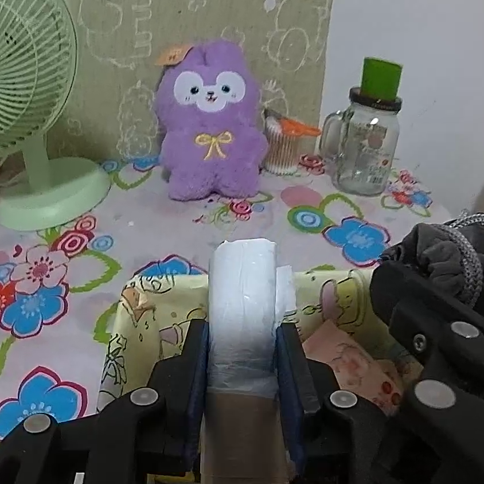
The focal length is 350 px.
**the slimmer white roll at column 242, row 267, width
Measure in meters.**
0.022 m.

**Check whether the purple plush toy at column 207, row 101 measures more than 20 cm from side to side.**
No.

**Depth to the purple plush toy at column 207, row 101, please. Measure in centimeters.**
40.9 cm.

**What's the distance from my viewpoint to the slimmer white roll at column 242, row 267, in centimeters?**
12.7 cm.

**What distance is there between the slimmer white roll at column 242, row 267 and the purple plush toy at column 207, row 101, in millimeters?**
336 mm.

